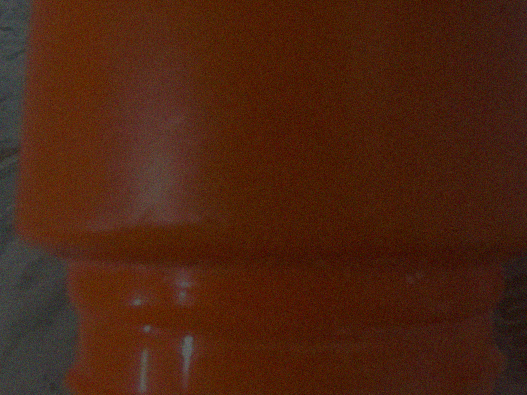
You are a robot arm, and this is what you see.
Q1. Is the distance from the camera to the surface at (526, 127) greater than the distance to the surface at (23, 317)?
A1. no

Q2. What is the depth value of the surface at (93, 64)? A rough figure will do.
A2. 0.05 metres

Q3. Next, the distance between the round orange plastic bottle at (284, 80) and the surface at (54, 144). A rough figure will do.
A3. 0.02 metres

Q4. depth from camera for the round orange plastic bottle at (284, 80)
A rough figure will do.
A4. 0.05 metres

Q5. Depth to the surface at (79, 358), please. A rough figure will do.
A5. 0.06 metres

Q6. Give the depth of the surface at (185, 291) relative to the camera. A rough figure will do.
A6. 0.05 metres

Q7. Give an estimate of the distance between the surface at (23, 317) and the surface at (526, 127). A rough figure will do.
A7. 0.08 metres

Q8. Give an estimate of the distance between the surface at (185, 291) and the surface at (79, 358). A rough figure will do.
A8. 0.02 metres

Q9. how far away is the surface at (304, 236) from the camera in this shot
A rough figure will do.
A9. 0.05 metres

